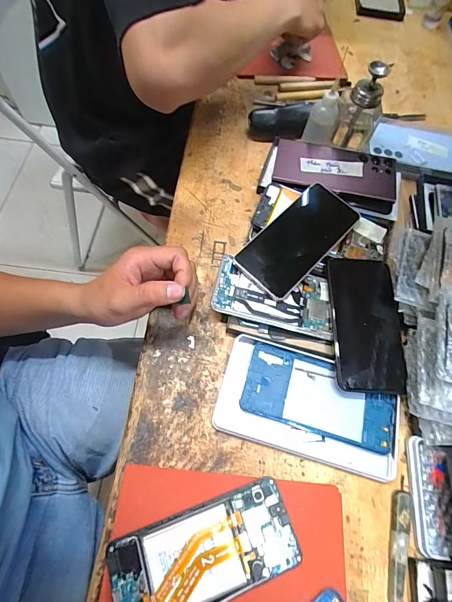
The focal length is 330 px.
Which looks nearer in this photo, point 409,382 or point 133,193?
point 409,382

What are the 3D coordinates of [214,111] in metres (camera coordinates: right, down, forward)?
(-0.018, -0.288, 0.508)

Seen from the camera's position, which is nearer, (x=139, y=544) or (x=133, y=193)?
(x=139, y=544)

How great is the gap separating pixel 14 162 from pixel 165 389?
1.157 meters

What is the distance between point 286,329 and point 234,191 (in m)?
0.209

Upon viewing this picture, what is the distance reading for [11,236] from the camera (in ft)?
3.779

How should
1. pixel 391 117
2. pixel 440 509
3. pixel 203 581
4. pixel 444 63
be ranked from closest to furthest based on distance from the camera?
pixel 203 581 < pixel 440 509 < pixel 391 117 < pixel 444 63

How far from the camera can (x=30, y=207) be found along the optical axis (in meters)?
1.140

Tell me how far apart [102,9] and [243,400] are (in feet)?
1.763

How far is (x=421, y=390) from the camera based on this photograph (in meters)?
0.308

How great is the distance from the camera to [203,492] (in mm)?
305

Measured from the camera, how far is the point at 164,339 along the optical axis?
0.366 metres

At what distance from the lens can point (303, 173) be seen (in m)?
0.436

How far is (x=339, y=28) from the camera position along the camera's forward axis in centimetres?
61.5

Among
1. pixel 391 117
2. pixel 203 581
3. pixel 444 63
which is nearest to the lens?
pixel 203 581

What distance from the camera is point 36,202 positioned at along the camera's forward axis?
113.6 cm

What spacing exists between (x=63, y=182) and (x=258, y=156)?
484 millimetres

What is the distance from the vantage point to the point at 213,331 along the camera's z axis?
37.5 cm

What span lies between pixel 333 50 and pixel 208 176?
1.077ft

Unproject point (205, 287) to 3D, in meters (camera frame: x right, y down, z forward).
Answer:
(-0.024, -0.016, 0.396)

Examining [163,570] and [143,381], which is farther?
[143,381]

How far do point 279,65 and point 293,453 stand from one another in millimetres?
577

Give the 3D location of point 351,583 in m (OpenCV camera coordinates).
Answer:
(0.109, 0.246, 0.291)
